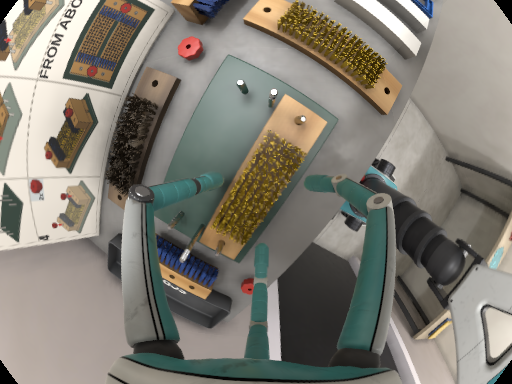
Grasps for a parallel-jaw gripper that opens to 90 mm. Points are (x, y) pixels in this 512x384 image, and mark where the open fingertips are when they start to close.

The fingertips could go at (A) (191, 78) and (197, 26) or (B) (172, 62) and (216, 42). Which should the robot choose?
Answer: B

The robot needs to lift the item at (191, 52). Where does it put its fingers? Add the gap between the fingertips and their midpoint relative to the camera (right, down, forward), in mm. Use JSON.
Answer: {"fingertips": [[178, 65], [209, 37]], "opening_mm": 52, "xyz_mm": [-76, -172, 170]}

